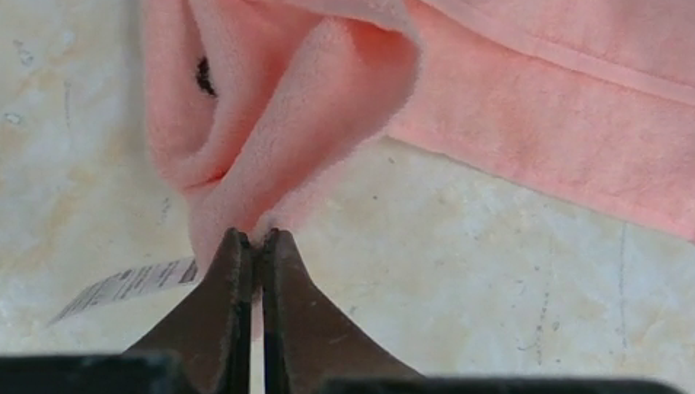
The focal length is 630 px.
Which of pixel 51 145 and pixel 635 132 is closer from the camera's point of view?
pixel 51 145

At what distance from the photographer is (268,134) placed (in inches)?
7.72

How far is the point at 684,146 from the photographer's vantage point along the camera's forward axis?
0.291 metres

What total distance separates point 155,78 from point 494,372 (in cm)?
21.5

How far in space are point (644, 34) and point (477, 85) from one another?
0.073m

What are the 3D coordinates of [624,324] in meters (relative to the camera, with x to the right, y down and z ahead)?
(0.121, 0.056, 0.301)

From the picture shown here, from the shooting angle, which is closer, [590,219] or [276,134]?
[276,134]

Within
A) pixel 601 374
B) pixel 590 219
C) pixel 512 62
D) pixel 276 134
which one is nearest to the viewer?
pixel 601 374

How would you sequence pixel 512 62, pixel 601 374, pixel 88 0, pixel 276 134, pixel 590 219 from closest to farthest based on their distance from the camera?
pixel 601 374
pixel 276 134
pixel 88 0
pixel 512 62
pixel 590 219

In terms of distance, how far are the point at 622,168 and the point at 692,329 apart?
0.083 metres

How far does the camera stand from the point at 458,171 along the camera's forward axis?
0.896 feet

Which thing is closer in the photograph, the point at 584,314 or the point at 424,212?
the point at 424,212

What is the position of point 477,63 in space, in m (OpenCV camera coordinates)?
(0.052, -0.055, 0.263)

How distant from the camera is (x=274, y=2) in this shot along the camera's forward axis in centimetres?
22.0

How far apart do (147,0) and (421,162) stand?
128 mm

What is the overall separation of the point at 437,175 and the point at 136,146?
0.410 ft

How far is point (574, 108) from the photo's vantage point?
27.7 cm

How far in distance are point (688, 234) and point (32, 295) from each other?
283 millimetres

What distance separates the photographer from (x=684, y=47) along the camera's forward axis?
10.99 inches

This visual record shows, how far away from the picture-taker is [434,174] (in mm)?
271

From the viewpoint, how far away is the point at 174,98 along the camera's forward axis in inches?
9.01

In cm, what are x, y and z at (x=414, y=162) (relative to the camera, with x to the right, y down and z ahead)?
(2.7, -1.5, 26.8)

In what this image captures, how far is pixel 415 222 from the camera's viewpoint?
0.893 feet
